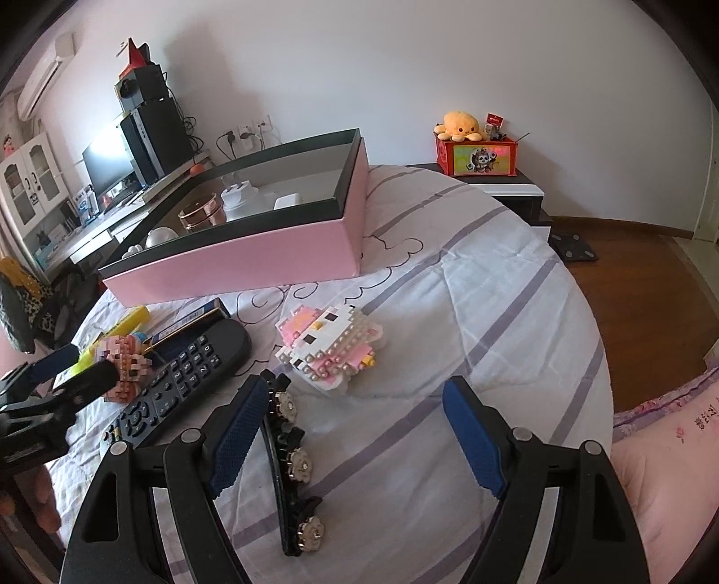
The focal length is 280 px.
- Work out how far point <548, 369> is from the camera's viewpoint. (Unit: centimeters)
- Approximately 10.9cm.
- The white bedsheet at <472, 314> is less than 30cm from camera, true?
- Yes.
- hey which is further back, point <410, 462> or point <140, 422>
- Point <140, 422>.
